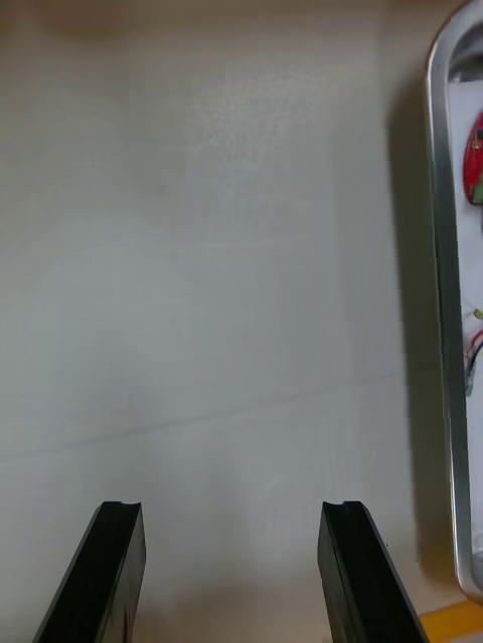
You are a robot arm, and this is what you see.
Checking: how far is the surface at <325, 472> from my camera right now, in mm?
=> 246 millimetres or so.
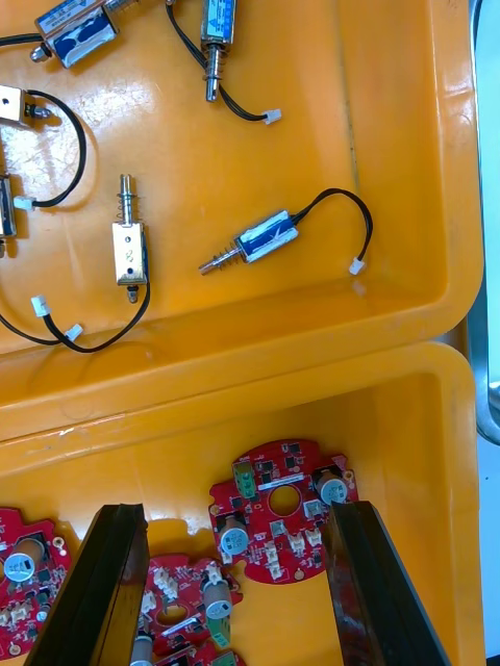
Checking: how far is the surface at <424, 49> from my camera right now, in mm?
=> 148 millimetres or so.
